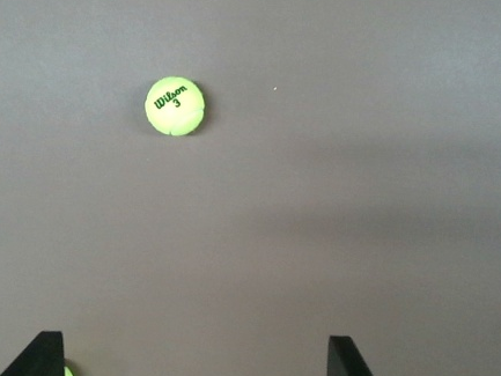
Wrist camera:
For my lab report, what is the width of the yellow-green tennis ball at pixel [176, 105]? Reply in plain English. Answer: The width of the yellow-green tennis ball at pixel [176, 105] is 6.7 cm.
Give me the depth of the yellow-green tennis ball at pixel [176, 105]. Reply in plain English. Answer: Along the camera's viewing axis, the yellow-green tennis ball at pixel [176, 105] is 49.9 cm out.
